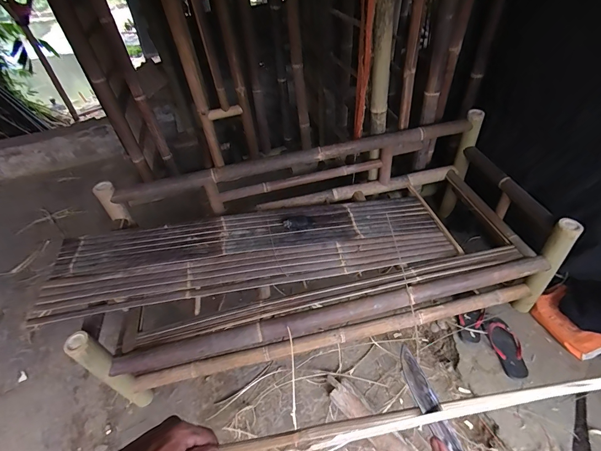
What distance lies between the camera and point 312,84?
1.847 meters

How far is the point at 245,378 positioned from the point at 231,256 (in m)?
0.495

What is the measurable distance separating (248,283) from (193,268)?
0.228 metres

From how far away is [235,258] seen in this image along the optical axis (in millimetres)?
1291

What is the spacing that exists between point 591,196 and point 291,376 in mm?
1251

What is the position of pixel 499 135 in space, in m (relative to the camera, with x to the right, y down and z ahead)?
(0.855, -0.384, 1.432)

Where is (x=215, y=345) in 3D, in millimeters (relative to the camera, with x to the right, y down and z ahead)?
(-287, 407, 1131)

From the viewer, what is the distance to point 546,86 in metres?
1.256

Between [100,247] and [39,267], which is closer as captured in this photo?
[100,247]

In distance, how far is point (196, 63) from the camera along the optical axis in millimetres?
1790

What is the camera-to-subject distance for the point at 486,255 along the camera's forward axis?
1243mm

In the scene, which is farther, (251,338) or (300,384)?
(300,384)

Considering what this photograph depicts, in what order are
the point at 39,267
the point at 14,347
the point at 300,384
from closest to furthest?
the point at 300,384
the point at 14,347
the point at 39,267

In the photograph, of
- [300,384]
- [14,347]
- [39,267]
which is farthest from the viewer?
[39,267]

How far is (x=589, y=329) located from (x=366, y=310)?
84.1 centimetres

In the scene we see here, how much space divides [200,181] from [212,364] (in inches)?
28.49

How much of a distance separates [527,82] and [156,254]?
1.591 meters

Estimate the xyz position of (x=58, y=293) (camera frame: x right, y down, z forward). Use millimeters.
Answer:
(-825, 230, 1138)

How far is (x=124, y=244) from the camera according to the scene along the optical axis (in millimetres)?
1337

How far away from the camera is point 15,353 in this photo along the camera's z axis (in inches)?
58.05

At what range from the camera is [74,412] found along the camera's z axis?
4.212 feet

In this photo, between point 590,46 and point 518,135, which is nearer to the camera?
point 590,46

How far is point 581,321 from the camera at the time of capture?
1.245m
